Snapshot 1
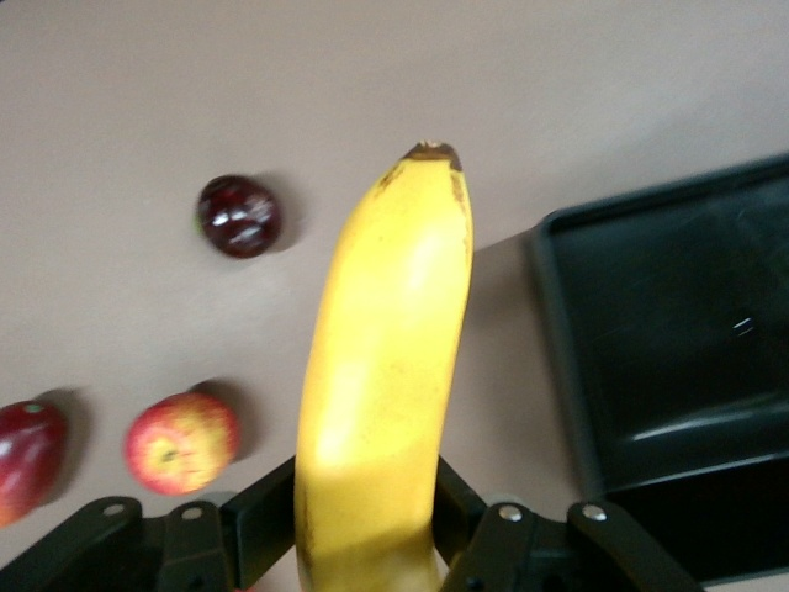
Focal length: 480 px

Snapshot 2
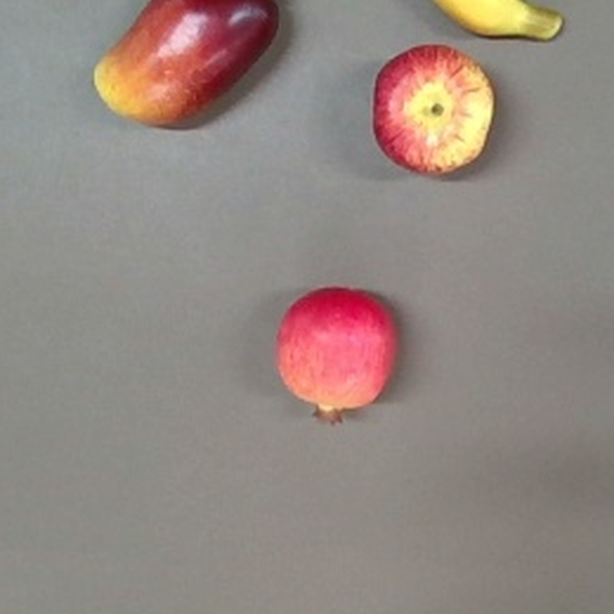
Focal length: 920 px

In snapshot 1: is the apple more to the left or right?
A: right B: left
B

